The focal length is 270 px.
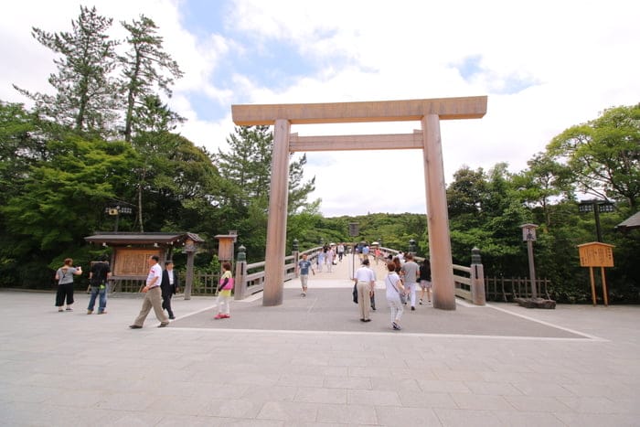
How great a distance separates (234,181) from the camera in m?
19.0

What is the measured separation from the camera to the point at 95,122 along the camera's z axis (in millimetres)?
17547

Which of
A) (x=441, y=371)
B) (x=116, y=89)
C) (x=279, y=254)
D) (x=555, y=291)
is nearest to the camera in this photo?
(x=441, y=371)

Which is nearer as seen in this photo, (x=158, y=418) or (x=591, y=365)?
(x=158, y=418)

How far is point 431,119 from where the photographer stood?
8.70 m

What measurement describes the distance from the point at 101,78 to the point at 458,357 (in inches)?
963

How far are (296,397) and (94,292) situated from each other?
8104mm

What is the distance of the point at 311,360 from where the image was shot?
4.27 m

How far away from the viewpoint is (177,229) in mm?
17734

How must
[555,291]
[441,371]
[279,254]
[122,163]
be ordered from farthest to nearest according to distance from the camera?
1. [122,163]
2. [555,291]
3. [279,254]
4. [441,371]

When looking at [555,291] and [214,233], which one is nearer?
[555,291]

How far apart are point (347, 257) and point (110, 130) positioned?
22.9 meters

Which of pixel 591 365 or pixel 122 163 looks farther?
pixel 122 163

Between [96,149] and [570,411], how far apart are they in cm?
2026

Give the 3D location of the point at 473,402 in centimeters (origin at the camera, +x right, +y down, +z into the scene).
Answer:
(174, 215, 305)

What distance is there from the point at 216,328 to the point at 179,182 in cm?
1593

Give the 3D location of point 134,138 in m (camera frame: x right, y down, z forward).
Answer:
(-11.30, -4.58, 16.41)

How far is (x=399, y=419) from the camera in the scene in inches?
108

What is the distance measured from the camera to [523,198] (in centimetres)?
1507

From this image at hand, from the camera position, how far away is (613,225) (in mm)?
12883

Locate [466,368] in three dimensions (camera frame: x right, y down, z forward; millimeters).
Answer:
(2176, 2305, 3984)

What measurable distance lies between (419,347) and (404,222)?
4054cm

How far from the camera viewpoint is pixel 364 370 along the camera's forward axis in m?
3.89
